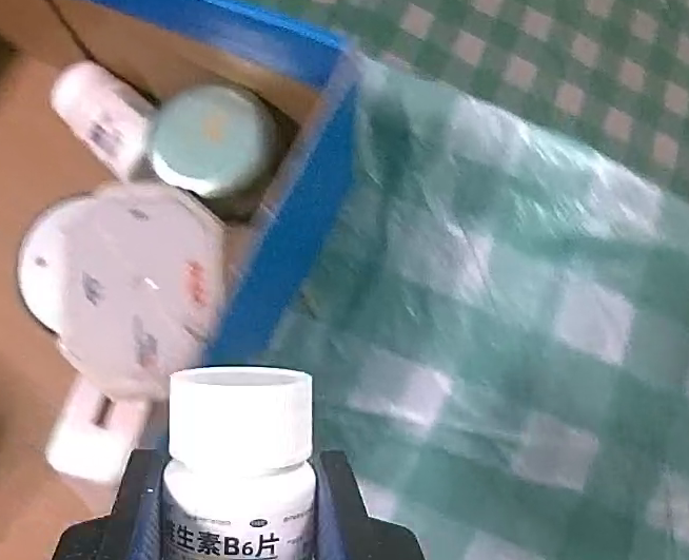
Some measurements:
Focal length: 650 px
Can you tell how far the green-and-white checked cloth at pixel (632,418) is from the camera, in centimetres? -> 25.3
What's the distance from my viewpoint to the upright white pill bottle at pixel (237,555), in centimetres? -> 9.9
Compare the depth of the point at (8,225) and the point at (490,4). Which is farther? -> point at (490,4)
